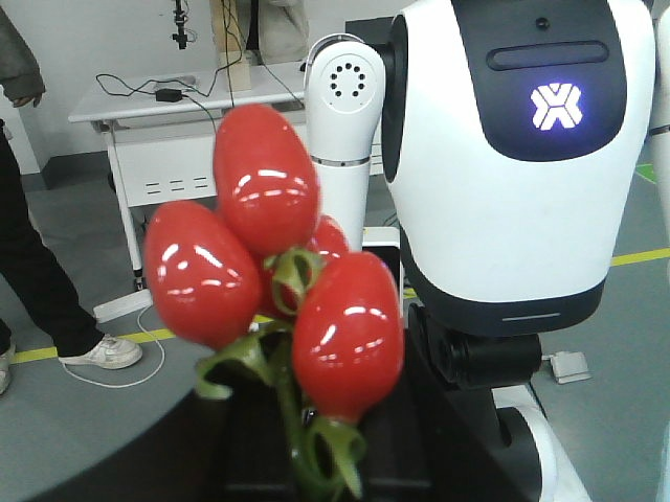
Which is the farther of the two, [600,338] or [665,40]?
[600,338]

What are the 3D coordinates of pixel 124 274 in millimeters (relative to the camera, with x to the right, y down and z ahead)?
(-910, 212, 2384)

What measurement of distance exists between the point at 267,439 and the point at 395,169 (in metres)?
0.60

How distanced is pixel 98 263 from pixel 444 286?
2.19 meters

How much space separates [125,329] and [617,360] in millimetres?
1780

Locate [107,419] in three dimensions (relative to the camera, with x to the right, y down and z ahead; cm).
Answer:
(-68.7, 61.4, 166.7)

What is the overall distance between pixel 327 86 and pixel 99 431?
146.9cm

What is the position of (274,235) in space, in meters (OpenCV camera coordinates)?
(-0.008, 0.001, 0.092)

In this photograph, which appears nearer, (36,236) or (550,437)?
(550,437)

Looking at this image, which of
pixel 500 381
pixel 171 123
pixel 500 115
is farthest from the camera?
pixel 171 123

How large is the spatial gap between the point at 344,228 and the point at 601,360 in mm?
1448

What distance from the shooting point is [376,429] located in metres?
0.09

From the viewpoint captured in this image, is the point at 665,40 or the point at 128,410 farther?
the point at 128,410

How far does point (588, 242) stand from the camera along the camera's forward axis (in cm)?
63.6

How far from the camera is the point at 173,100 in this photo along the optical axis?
1945mm

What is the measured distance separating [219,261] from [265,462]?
0.03 metres

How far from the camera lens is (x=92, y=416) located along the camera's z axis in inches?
66.17

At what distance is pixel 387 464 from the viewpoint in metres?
0.08

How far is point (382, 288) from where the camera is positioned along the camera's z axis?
9.0 centimetres

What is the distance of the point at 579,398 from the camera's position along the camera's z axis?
1.62 m

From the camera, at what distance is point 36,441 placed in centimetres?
161.4

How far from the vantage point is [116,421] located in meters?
1.66

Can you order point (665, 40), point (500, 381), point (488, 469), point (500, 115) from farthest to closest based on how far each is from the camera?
point (500, 381), point (665, 40), point (500, 115), point (488, 469)
